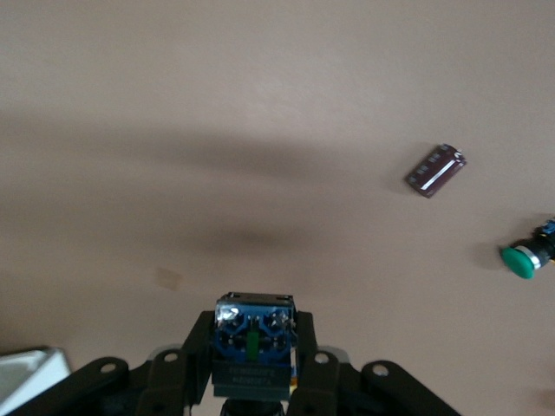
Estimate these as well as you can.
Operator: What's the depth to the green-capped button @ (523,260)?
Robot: 352 millimetres.
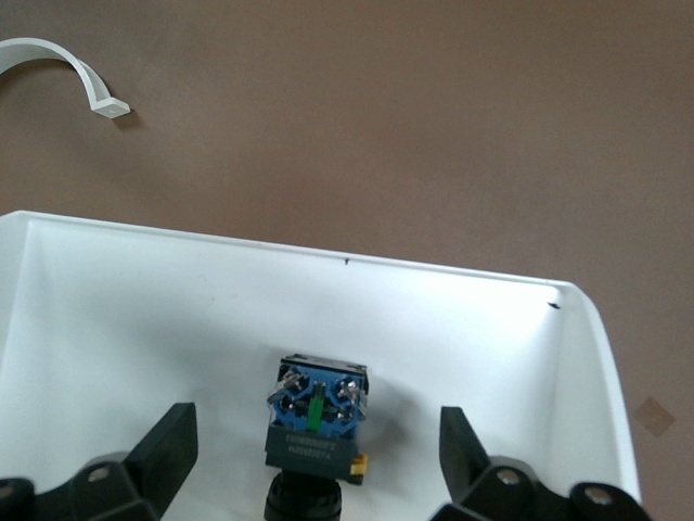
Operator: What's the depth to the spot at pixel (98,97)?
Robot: 401 millimetres.
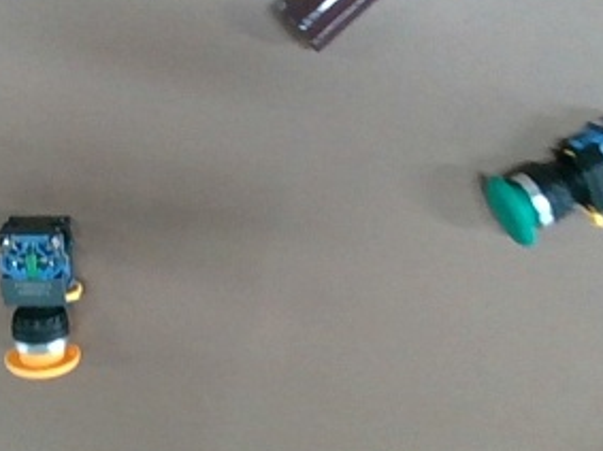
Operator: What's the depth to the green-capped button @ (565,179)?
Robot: 422 millimetres.
